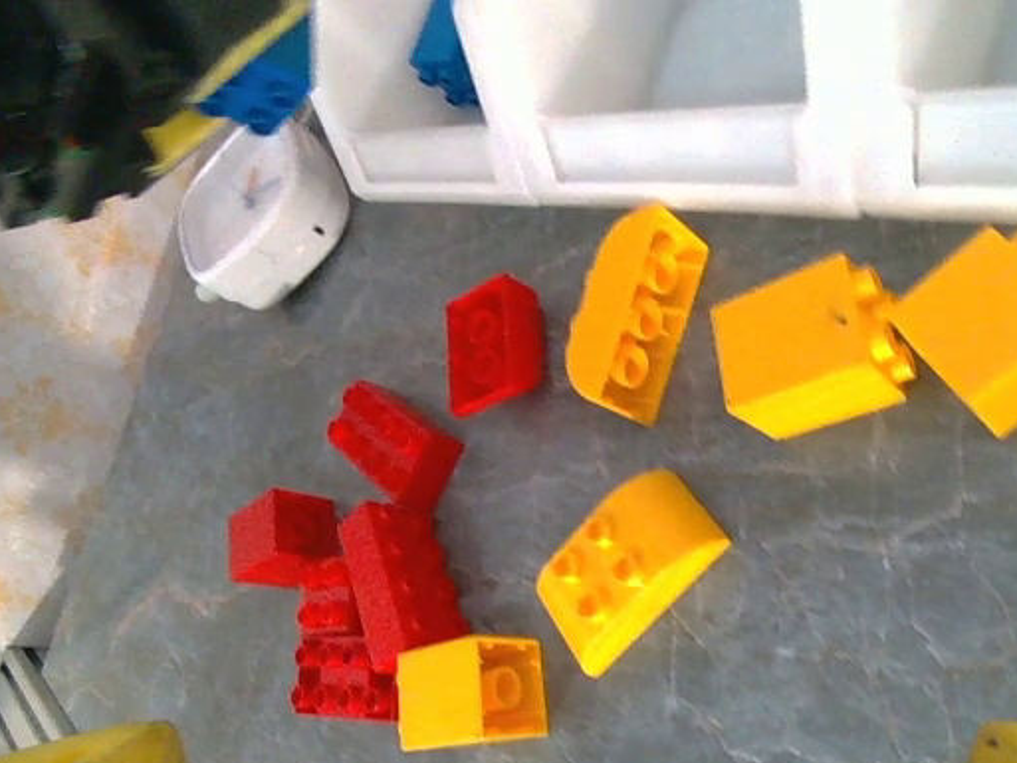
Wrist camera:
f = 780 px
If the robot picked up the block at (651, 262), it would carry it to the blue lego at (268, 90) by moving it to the left in the frame.
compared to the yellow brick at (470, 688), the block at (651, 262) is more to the right in this shot.
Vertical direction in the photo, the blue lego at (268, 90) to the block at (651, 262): down.
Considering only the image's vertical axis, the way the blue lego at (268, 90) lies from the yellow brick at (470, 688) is up.
